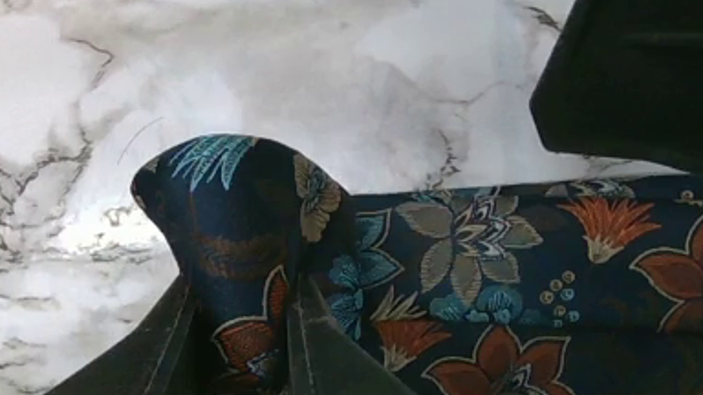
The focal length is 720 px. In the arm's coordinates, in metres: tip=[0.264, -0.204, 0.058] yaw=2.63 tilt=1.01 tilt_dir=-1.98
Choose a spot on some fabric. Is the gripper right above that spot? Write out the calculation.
Fabric: pixel (648, 297)
Spot straight below the gripper: (282, 294)
Error right in the picture ~ 0.089 m
Error up in the picture ~ -0.001 m
Picture right, in the arm's axes = (cos(yaw), sin(yaw)) = (cos(2.63), sin(2.63)) = (-0.872, 0.490)
Picture up, in the arm's axes = (-sin(yaw), cos(yaw)) = (-0.490, -0.872)
Move = error right * picture right + error up * picture up = 0.089 * (-0.872, 0.490) + (-0.001) * (-0.490, -0.872) = (-0.077, 0.044) m
Target = tip + move = (0.264, -0.204) + (-0.077, 0.044) = (0.187, -0.160) m
Distance to move = sqrt((-0.077)**2 + 0.044**2) = 0.089 m
Lined up (within 0.02 m)? 0.089 >= 0.02, so no
